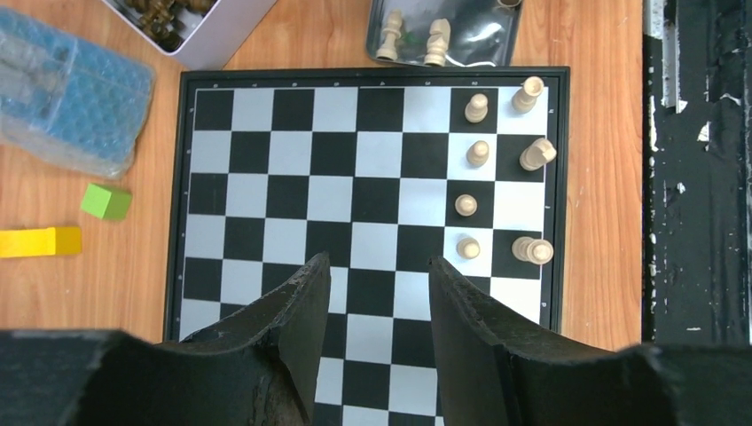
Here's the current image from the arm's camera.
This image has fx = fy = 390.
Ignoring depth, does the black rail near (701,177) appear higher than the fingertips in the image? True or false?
True
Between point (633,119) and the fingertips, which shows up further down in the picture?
The fingertips
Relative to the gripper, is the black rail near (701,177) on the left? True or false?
False
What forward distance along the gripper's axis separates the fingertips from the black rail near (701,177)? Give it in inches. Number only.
4.8
